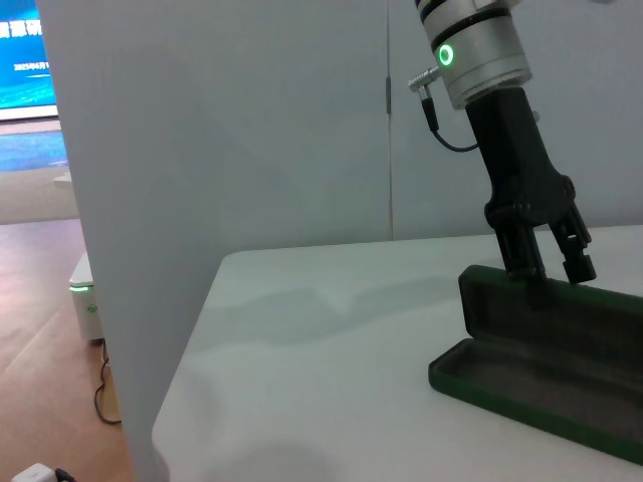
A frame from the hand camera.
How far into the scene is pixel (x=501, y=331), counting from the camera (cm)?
48
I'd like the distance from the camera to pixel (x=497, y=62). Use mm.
414
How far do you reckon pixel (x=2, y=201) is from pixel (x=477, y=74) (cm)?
394
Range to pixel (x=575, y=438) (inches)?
15
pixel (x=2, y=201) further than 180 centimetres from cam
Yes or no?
yes
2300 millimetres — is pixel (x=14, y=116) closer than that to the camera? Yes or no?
no
